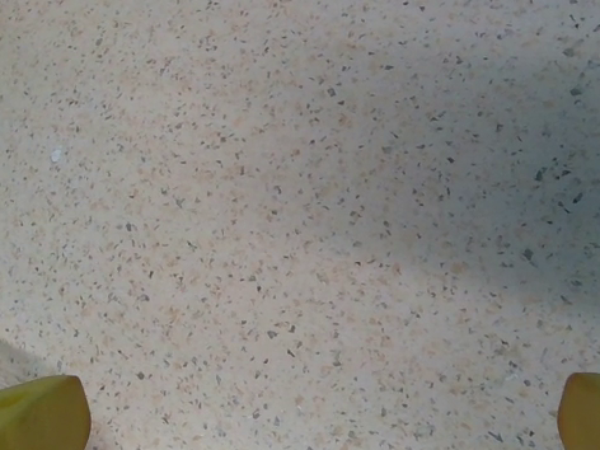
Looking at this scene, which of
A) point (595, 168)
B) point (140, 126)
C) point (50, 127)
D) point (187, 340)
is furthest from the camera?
point (50, 127)

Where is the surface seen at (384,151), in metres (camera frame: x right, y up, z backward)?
(0.037, 0.032, -0.216)

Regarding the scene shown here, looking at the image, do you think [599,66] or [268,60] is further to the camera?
[268,60]

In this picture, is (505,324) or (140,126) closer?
(505,324)

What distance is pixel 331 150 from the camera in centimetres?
22.5

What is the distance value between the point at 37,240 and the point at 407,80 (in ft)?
0.709

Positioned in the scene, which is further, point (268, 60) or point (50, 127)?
point (50, 127)

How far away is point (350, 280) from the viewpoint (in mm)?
211

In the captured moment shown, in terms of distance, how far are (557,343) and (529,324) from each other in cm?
1.1

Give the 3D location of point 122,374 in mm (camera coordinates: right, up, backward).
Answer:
(-85, -72, -243)

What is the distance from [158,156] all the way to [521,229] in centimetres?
17.8

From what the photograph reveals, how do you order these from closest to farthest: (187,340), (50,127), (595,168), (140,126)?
1. (595,168)
2. (187,340)
3. (140,126)
4. (50,127)

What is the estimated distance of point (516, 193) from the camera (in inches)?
7.58

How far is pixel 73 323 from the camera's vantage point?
259 mm

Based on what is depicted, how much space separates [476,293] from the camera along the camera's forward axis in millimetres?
191

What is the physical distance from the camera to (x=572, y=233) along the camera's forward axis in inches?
7.19

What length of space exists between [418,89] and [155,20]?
15.8 cm

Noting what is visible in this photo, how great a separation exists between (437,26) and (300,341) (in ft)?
0.496

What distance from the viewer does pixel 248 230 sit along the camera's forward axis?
0.233m

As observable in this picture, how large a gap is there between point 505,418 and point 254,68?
0.192m

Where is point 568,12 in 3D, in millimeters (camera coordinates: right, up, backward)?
(110, 88, -198)

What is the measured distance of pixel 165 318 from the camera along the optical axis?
9.45 inches

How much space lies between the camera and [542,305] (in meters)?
0.182
